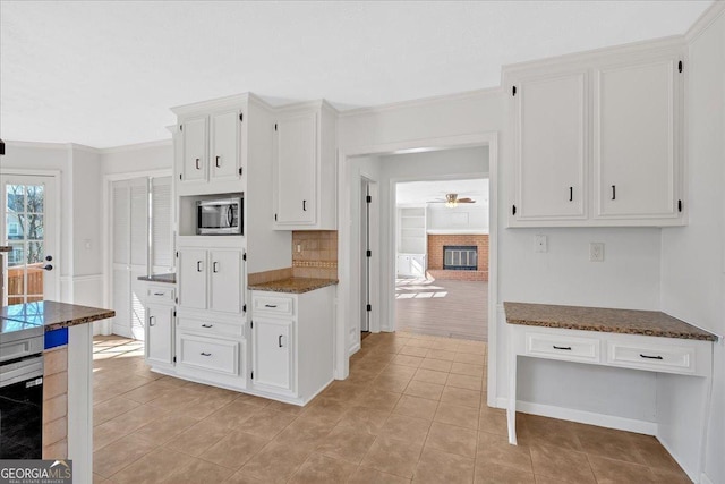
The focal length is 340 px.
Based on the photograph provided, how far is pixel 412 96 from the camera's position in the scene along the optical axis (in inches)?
110

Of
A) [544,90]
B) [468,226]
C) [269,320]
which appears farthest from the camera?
[468,226]

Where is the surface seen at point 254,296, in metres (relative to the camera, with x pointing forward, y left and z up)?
(2.80, 0.90, -0.45)

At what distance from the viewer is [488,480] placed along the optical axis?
186 centimetres

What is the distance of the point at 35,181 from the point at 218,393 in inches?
147

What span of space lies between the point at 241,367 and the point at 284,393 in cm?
44

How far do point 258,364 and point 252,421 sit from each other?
440 millimetres

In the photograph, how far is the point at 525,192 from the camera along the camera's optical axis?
92.4 inches

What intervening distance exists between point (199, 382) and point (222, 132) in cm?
223

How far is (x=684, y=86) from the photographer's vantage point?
2.03m

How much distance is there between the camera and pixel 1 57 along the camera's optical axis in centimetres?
222

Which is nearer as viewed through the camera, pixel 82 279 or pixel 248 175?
pixel 248 175

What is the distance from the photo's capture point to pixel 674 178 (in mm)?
2035

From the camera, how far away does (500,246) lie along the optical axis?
263cm

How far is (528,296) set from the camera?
255 centimetres

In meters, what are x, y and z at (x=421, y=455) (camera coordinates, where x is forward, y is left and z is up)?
(2.08, -0.37, -1.31)

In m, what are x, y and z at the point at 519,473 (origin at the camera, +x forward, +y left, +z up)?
(1.92, -0.89, -1.31)

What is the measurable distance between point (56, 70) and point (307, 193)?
1.96 metres

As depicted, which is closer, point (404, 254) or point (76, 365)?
point (76, 365)

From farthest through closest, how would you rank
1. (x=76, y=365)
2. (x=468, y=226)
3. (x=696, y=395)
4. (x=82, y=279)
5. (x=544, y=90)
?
1. (x=468, y=226)
2. (x=82, y=279)
3. (x=544, y=90)
4. (x=696, y=395)
5. (x=76, y=365)

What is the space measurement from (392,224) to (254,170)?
2.27 m

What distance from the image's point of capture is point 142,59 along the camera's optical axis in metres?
2.24

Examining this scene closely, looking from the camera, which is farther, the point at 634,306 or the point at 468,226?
the point at 468,226
